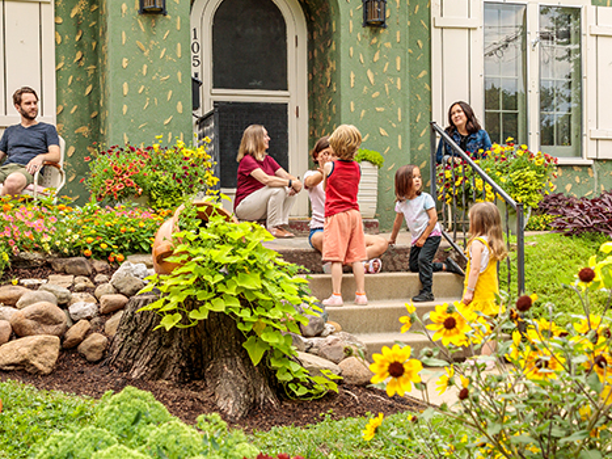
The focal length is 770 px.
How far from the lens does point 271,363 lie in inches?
142

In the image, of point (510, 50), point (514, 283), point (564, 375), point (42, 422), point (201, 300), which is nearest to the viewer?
point (564, 375)

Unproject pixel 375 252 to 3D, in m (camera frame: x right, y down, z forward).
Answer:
(0.48, 0.16, 5.59)

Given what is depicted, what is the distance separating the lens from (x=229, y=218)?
13.5 ft

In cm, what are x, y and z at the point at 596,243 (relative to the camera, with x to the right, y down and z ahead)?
(244, 10, 681)

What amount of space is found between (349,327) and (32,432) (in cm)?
245

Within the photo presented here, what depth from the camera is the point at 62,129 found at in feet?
21.7

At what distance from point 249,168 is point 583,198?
3.86 metres

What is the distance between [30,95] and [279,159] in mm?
2640

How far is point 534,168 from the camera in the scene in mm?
7262

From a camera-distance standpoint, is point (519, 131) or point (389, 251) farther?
point (519, 131)

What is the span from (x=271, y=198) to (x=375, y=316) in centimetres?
148

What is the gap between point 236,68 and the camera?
757 centimetres

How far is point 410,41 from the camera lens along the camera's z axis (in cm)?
766

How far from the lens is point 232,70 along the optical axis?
7.56m

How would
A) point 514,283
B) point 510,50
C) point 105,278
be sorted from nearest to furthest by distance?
point 105,278 → point 514,283 → point 510,50

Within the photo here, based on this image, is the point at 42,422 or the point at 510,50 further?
the point at 510,50

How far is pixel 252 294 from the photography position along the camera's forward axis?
3.51 m

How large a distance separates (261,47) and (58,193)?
2.50 metres

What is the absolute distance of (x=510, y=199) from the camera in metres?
5.14

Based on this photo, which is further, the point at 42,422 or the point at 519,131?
the point at 519,131

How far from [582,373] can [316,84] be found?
20.1 ft

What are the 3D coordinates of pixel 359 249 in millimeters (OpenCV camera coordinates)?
(345, 130, 5169)
